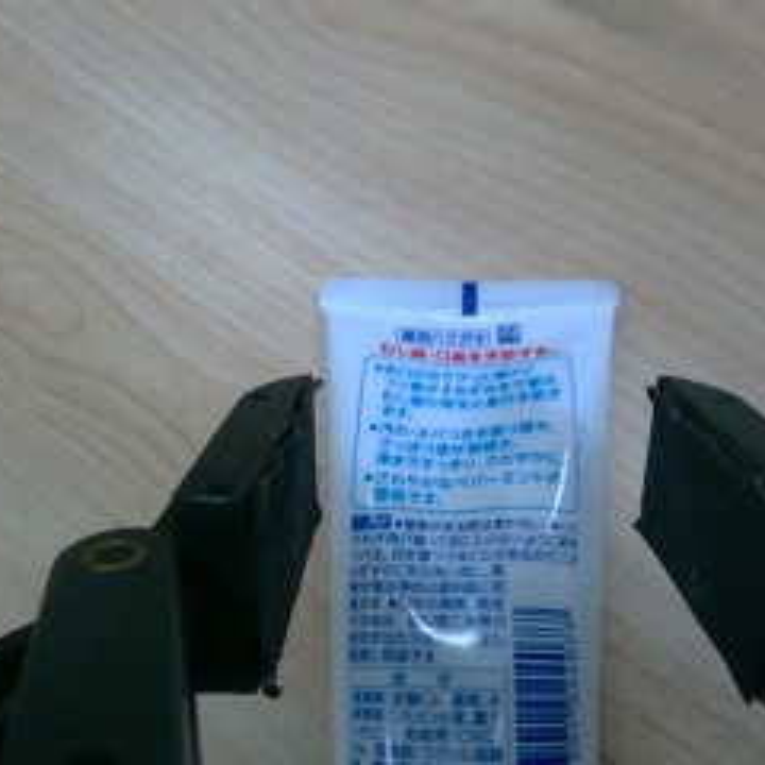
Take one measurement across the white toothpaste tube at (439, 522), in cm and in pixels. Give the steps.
Physical size ~ 5.3 cm
Edges: (333, 522), (604, 522)
Apparent size = 604 - 333 = 271 px
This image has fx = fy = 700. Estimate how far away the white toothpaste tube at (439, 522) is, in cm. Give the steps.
Depth = focal length * physical size / apparent size = 700 * 5.3 / 271 = 13.7 cm
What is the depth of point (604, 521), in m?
0.138
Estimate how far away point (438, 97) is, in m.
0.164
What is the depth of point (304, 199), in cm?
16.1
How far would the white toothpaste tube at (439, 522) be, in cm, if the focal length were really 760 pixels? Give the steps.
Depth = focal length * physical size / apparent size = 760 * 5.3 / 271 = 14.9 cm
